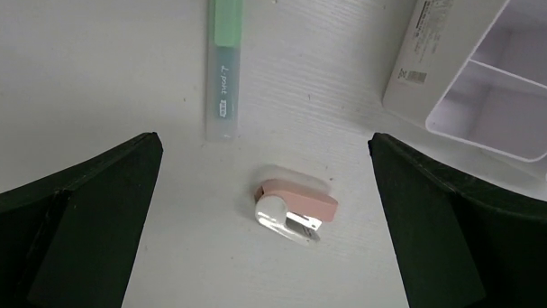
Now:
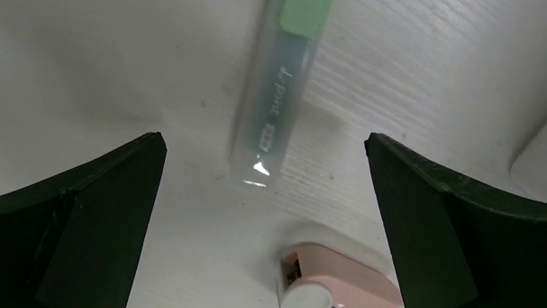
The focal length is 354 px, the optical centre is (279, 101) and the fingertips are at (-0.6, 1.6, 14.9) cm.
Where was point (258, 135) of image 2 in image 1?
[217, 108]
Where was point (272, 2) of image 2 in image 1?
[209, 33]
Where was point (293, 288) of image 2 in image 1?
[259, 200]
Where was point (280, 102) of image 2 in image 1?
[226, 86]
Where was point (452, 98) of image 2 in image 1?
[332, 68]
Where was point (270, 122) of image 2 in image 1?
[223, 99]
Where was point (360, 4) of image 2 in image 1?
[259, 25]
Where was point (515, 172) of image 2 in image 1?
[385, 105]
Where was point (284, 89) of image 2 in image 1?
[226, 78]
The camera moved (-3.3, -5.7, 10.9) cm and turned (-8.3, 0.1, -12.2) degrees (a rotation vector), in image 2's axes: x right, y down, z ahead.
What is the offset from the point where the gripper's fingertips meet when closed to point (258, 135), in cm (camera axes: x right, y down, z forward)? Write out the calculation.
Match in image 1: (217, 108)
Lens distortion: small
With the camera's turn undone = (217, 108) rotated by (8.3, -0.1, 12.2) degrees = (221, 43)
Parallax in y = 43 - 135 = -92 px
Pixels from centre = 43 - 101 = -58 px
Depth = (focal length · move down - pixels from centre · move ahead) / parallax = (354 · (-5.7) - (-58) · 10.9) / (-92) = (-2017.8 - (-632.2)) / (-92) = -1385.6 / (-92) = 15.1 cm
Right of the camera = (x - centre x) · depth / focal length = (258 - 279) · 15.1 / 354 = -0.9 cm
Down from the camera = (y - centre y) · depth / focal length = (135 - 101) · 15.1 / 354 = 1.5 cm
From the fingertips = (right, down, depth) - fingertips = (-0.9, 1.5, 15.1) - (-0.6, 1.6, 14.9) = (-0.3, -0.1, 0.2) cm
Is that point where the fingertips would close? yes
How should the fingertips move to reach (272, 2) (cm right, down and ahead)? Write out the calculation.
Match in image 1: (209, 33)
Lens distortion: small
With the camera's turn undone = (209, 33) rotated by (8.3, -0.1, 12.2) degrees = (228, -36)
Parallax in x = 228 - 272 = -44 px
Pixels from centre = 228 - 279 = -51 px
Depth = (focal length · move right - pixels from centre · move ahead) / parallax = (354 · (-3.3) - (-51) · 10.9) / (-44) = (-1168.2 - (-555.9)) / (-44) = -612.3 / (-44) = 13.9 cm
Right of the camera = (x - centre x) · depth / focal length = (272 - 279) · 13.9 / 354 = -0.3 cm
Down from the camera = (y - centre y) · depth / focal length = (2 - 101) · 13.9 / 354 = -3.9 cm
From the fingertips = (right, down, depth) - fingertips = (-0.3, -3.9, 13.9) - (-0.6, 1.6, 14.9) = (0.3, -5.5, -1.0) cm
Is that point where the fingertips would close? no
